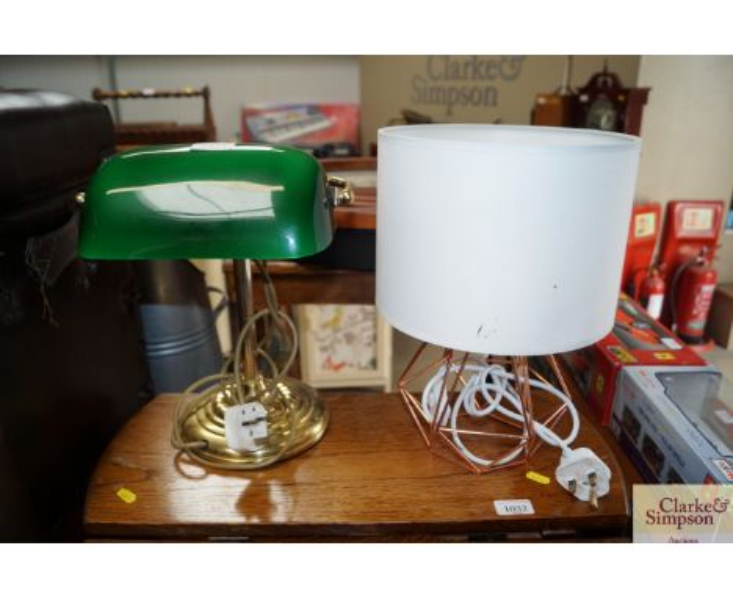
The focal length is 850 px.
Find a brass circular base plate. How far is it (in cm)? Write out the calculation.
Position in the image: (282, 423)
Edge pixels: (182, 439), (328, 410)
Apparent size = √((328 - 182)² + (439 - 410)²) = 149 px
True size ≈ 17.0 cm
Depth = focal length × true size / apparent size = 850 × 17.0 / 149 = 97.0 cm
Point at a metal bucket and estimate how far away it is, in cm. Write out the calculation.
Position in the image: (177, 324)
Edge pixels: (168, 260), (187, 385)
Apparent size = √((187 - 168)² + (385 - 260)²) = 126 px
True size ≈ 18.4 cm
Depth = focal length × true size / apparent size = 850 × 18.4 / 126 = 124.1 cm
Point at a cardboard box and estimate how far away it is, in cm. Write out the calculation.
Position in the image: (625, 354)
Edge pixels: (578, 385), (668, 329)
Apparent size = √((668 - 578)² + (385 - 329)²) = 106 px
True size ≈ 14.5 cm
Depth = focal length × true size / apparent size = 850 × 14.5 / 106 = 116.3 cm
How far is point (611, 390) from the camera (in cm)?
112.7
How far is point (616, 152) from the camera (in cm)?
76.5
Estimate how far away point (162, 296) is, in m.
1.214
